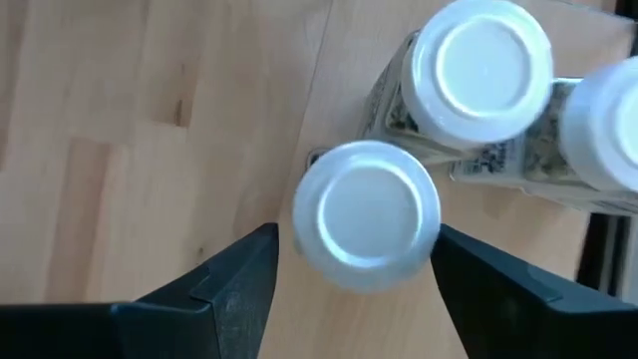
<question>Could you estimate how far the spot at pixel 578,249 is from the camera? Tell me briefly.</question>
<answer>0.209 metres from the camera.</answer>
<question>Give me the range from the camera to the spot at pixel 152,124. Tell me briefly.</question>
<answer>Its depth is about 0.243 metres.</answer>
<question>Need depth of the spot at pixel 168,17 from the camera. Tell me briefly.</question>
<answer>The spot at pixel 168,17 sits about 0.244 metres away.</answer>
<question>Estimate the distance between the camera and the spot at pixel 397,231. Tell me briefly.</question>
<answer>I'd estimate 0.096 metres.</answer>
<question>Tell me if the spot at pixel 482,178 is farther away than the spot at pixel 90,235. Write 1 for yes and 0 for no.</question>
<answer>0</answer>
